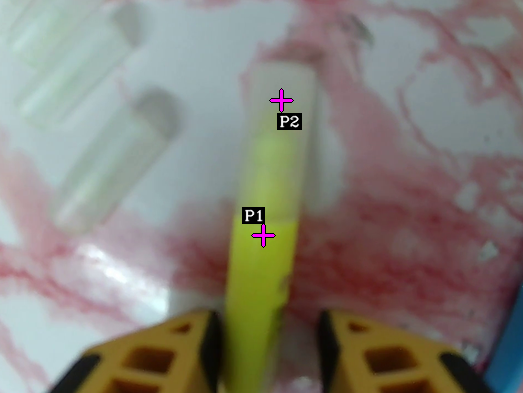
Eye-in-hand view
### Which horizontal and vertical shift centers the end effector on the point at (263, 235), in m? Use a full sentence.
Centering the claw on the point at (263, 235) means moving it 0.004 m left and 0.031 m up.

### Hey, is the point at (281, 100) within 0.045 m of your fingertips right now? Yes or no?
no

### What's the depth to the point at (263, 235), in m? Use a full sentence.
Along the camera's viewing axis, the point at (263, 235) is 0.080 m out.

